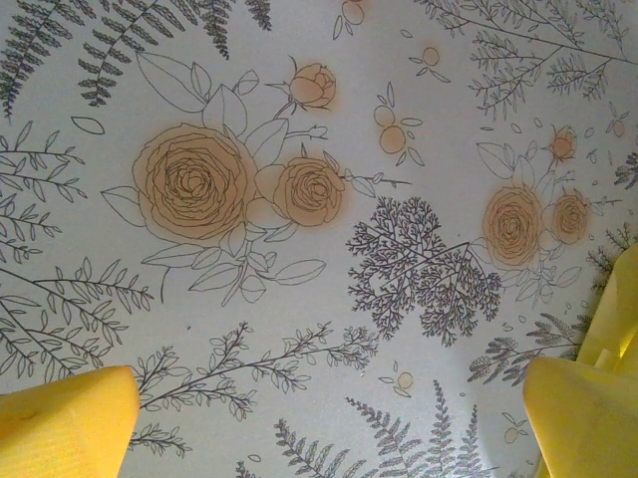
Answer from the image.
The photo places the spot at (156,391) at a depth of 5.0 in.
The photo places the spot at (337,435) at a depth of 6.1 in.
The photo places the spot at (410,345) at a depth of 6.6 in.
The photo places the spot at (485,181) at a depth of 7.1 in.
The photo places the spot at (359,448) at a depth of 6.2 in.
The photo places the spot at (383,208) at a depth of 6.3 in.
